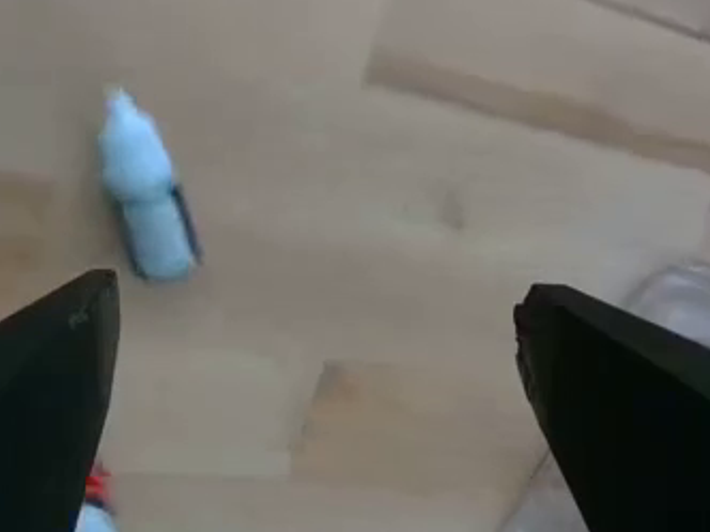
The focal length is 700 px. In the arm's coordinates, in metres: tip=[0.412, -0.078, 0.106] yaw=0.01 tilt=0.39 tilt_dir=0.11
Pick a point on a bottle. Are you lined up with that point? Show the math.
Bottle: at (140, 174)
Going straight down, the gripper lands at: (173, 157)
Offset right in the picture ≈ -0.012 m
Offset up in the picture ≈ 0.001 m
Picture right, in the arm's axes = (cos(yaw), sin(yaw)) = (cos(0.01), sin(0.01)) = (1.000, 0.010)
Picture up, in the arm's axes = (-sin(yaw), cos(yaw)) = (-0.010, 1.000)
Move = offset right × picture right + offset up × picture up = -0.012 × (1.000, 0.010) + 0.001 × (-0.010, 1.000) = (-0.012, 0.001) m
Target = tip + move = (0.412, -0.078) + (-0.012, 0.001) = (0.400, -0.077) m
Length of the move = √((-0.012)² + 0.001²) = 0.012 m
Lined up (within 0.02 m)? 0.012 < 0.02, so yes
